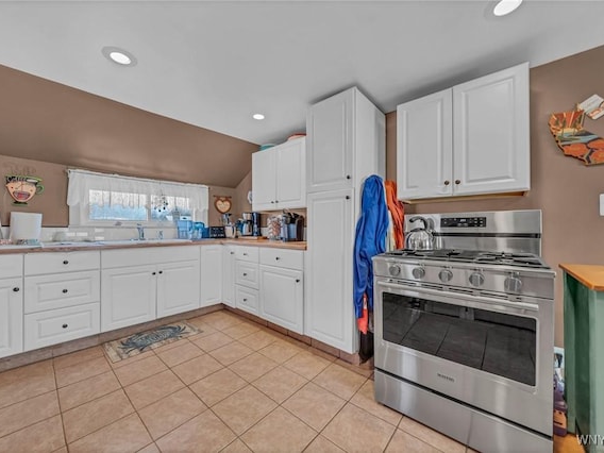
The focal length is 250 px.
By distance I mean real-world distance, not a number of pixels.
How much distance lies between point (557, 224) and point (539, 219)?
114 millimetres

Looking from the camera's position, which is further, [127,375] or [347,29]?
[127,375]

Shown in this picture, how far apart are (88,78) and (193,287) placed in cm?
213

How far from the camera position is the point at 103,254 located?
2277mm

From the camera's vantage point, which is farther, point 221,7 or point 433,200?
point 433,200

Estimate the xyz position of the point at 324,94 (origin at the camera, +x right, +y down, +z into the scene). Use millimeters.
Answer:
(193, -1120, 2100)

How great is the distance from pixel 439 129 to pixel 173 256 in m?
2.80

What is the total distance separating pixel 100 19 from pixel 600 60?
2953mm

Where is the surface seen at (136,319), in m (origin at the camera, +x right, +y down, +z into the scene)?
(-1.65, 0.93, 2.46)

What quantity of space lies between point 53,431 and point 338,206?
2.18 metres

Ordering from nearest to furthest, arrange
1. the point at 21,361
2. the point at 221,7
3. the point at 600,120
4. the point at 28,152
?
the point at 221,7, the point at 600,120, the point at 21,361, the point at 28,152

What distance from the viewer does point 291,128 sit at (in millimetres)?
2843

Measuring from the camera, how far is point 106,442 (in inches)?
49.4

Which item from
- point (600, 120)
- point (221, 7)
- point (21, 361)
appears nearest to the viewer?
point (221, 7)

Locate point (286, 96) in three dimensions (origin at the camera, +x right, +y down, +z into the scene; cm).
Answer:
(-13, -113, 216)

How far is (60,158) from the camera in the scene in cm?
255

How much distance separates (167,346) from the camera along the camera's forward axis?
2245 millimetres

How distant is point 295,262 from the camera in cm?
229

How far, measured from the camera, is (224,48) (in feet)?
5.16

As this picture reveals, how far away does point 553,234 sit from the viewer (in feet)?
5.42

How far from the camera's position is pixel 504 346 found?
3.95ft

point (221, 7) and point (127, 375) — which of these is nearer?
point (221, 7)

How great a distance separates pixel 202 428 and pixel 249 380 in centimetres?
45
